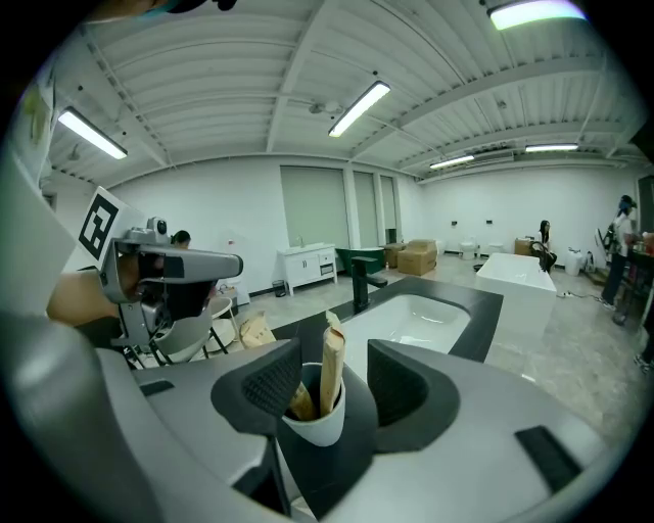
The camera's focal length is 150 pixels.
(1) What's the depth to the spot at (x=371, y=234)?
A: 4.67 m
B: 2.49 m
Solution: A
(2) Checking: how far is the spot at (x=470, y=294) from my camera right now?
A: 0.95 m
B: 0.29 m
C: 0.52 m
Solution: C
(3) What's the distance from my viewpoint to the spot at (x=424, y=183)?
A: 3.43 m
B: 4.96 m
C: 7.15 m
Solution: B
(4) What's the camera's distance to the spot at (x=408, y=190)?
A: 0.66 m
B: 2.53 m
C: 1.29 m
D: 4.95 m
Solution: D
